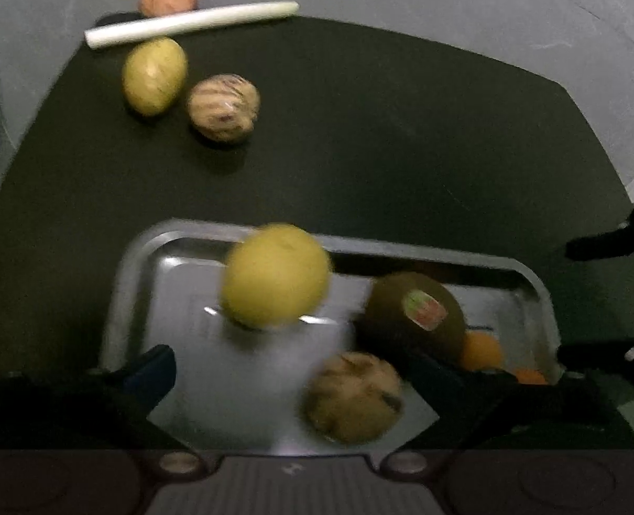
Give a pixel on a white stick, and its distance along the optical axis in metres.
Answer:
[192, 23], 0.353 metres

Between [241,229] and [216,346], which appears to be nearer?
[216,346]

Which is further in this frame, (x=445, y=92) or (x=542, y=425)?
(x=445, y=92)

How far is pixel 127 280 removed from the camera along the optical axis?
0.221 m

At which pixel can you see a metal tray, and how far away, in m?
(133, 270), 0.224 m

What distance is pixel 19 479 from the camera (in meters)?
0.044

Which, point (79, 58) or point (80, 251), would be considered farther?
point (79, 58)

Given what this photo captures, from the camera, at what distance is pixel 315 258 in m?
0.213

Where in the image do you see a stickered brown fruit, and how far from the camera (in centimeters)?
[416, 317], 20.8 centimeters

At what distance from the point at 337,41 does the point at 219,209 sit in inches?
10.81

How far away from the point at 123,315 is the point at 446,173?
0.287m

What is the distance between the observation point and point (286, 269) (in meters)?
0.202

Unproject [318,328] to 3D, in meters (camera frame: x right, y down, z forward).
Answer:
(0.001, 0.045, 0.247)

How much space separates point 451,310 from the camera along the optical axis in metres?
0.217

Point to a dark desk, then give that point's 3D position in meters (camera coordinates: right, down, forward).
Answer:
(342, 144), at (0.023, -0.098, 0.326)

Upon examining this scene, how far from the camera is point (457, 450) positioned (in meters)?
0.063

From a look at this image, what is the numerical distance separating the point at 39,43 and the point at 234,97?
39.9 centimetres

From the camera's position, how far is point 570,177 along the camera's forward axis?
38.6 cm

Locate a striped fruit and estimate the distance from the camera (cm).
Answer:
(354, 396), 18.8 cm

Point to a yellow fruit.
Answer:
(275, 276)

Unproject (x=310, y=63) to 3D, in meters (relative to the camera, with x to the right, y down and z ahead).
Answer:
(-0.005, -0.204, 0.375)

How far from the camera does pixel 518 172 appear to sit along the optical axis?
363 mm

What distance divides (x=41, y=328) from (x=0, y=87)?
0.509 meters
